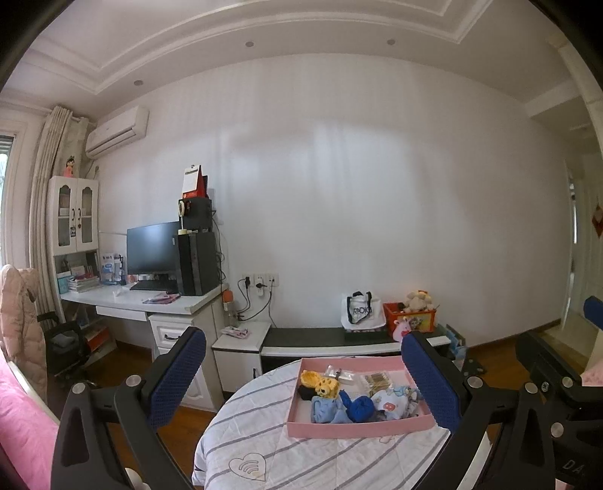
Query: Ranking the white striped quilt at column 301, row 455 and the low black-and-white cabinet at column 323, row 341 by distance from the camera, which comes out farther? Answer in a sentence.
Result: In this photo, of the white striped quilt at column 301, row 455 and the low black-and-white cabinet at column 323, row 341, the more distant one is the low black-and-white cabinet.
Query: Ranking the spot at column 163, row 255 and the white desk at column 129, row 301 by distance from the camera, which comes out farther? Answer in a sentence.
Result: In this photo, of the spot at column 163, row 255 and the white desk at column 129, row 301, the more distant one is the spot at column 163, row 255.
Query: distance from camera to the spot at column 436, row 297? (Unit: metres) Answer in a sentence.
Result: From the viewpoint of this photo, the spot at column 436, row 297 is 1.418 m away.
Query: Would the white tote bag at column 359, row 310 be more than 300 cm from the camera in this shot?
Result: no
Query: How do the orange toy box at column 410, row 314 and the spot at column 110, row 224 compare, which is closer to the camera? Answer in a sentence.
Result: Between the orange toy box at column 410, row 314 and the spot at column 110, row 224, the one more in the foreground is the orange toy box at column 410, row 314.
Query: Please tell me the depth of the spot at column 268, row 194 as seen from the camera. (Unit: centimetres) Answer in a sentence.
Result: The spot at column 268, row 194 lies at roughly 138.6 cm from the camera.
